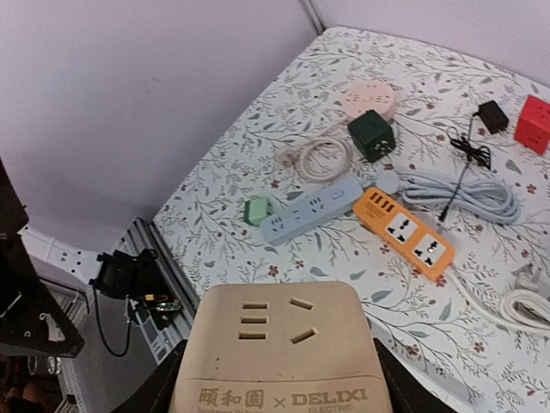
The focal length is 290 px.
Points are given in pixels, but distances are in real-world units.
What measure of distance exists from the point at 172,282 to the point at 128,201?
10.34 inches

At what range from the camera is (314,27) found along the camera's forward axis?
2.404ft

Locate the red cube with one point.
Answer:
[534, 123]

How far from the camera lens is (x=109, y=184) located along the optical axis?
62.0 cm

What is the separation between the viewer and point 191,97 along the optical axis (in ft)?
2.11

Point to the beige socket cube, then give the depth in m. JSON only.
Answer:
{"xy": [279, 353], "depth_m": 0.069}

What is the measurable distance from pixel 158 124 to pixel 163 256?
0.30 meters

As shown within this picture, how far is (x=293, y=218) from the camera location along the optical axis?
1.503 feet

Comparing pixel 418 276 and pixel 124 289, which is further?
pixel 124 289

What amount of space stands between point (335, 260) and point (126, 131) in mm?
516

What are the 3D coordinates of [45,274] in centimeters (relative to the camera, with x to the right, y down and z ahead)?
(-60.3, 18.2, 58.4)

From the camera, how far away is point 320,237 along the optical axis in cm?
45.2

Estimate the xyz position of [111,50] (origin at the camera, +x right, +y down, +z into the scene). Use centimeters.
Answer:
(-33.4, -31.2, 47.1)

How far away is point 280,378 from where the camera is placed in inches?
2.42

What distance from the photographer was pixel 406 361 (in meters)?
0.31

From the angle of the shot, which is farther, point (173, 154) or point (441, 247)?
point (173, 154)

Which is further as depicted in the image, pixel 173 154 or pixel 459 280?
pixel 173 154

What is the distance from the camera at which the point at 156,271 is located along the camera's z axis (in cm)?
55.7

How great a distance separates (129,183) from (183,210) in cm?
16.6
